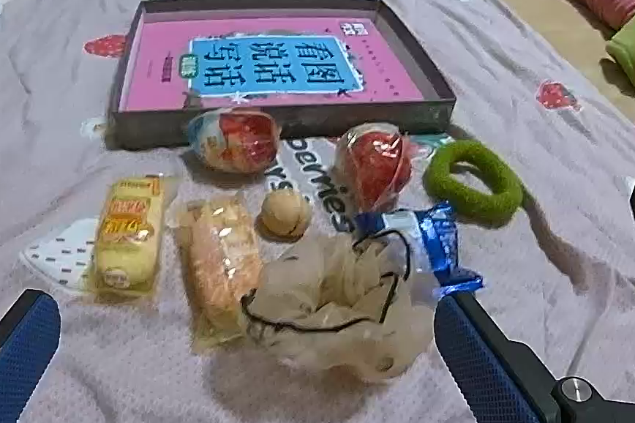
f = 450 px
Input: Would a line sliding down from the top of the photo reach the pink book before the yellow snack pack located at (127, 237)?
Output: Yes
Input: Would the pink book need a longer hook than the yellow snack pack located at (127, 237) to pull it in to the camera?
Output: Yes
Input: Which of the pink book or the blue wrapper could the wrist camera touch with a shorter straight move?
Output: The blue wrapper
